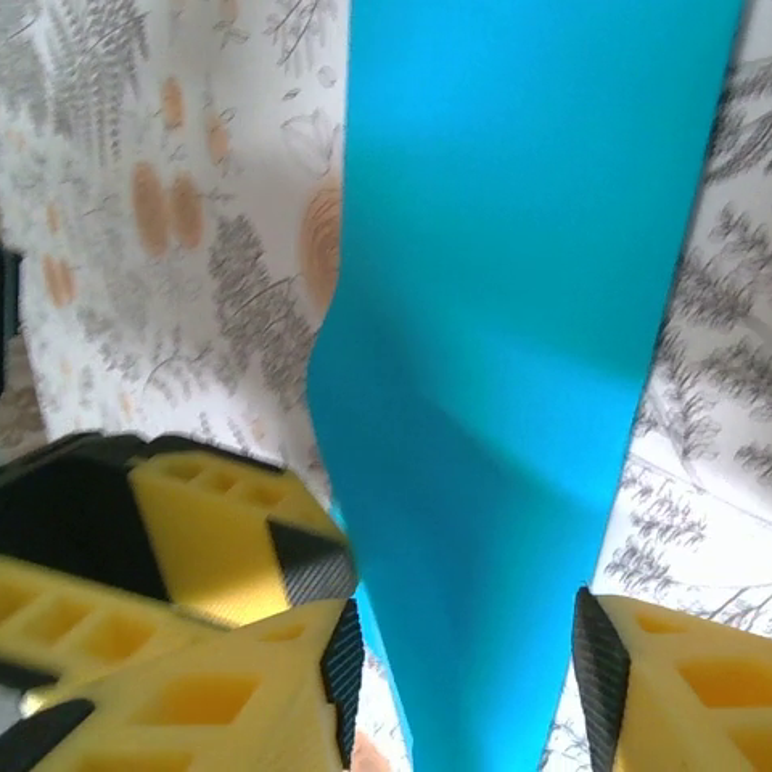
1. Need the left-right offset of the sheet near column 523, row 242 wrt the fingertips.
The arm's lateral step to align the jaws with the sheet near column 523, row 242 is 1.2 centimetres right.
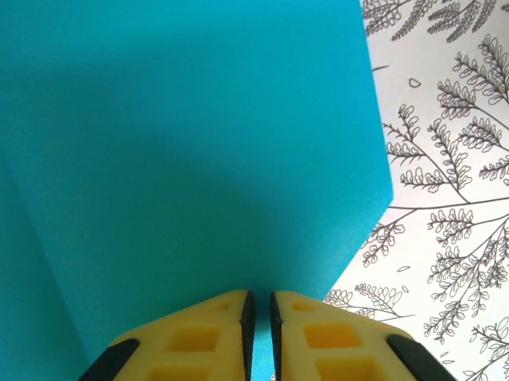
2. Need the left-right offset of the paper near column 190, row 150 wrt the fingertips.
The arm's lateral step to align the jaws with the paper near column 190, row 150 is 1.9 centimetres left.
